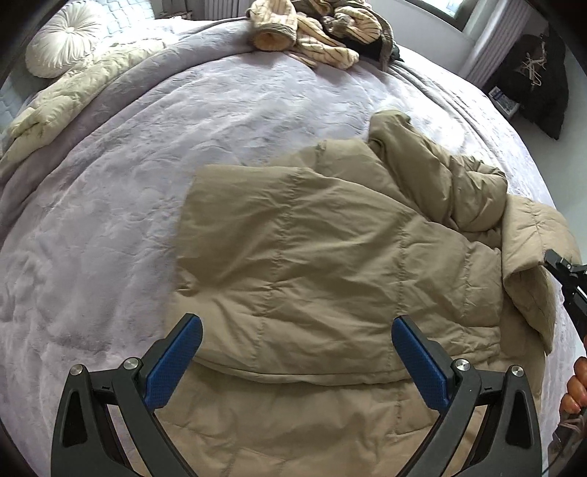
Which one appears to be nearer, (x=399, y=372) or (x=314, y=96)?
(x=399, y=372)

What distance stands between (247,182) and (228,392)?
0.16m

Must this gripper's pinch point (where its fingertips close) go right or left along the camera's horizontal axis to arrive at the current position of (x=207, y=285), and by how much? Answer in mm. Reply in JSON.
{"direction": "left", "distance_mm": 66}

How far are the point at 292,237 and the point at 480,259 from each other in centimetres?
21.0

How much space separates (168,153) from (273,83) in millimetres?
235

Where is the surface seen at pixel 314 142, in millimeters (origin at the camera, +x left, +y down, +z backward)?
(-24, -132, -262)

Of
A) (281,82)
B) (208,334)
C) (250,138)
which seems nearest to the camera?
(208,334)

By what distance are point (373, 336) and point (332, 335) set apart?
32 millimetres

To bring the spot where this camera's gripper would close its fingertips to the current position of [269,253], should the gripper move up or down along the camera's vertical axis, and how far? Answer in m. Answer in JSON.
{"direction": "up", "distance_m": 0.031}

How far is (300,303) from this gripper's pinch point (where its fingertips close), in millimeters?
22

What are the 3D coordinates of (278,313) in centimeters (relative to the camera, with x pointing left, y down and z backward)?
(1.2, 4.5, -15.0)

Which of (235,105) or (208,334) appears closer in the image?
(208,334)

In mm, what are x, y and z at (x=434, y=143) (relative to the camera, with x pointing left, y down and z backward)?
(-177, -134, -226)

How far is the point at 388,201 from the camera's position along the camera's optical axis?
173 mm

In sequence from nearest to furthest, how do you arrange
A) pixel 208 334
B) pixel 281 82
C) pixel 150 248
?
1. pixel 208 334
2. pixel 150 248
3. pixel 281 82

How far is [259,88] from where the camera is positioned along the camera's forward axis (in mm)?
313

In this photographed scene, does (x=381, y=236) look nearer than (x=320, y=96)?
Yes

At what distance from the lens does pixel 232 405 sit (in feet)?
0.42

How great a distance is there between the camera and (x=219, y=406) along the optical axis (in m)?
0.13

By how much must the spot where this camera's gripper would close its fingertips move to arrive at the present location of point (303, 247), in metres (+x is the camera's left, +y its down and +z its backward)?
(-0.005, -0.035, -0.027)

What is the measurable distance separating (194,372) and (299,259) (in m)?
0.12

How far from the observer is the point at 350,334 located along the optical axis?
0.474 feet

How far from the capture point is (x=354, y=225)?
0.16 meters

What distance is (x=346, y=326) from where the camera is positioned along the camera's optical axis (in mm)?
146

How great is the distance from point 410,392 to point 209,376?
159mm

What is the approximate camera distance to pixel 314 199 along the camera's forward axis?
0.17m

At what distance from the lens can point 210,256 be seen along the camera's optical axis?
16.2cm
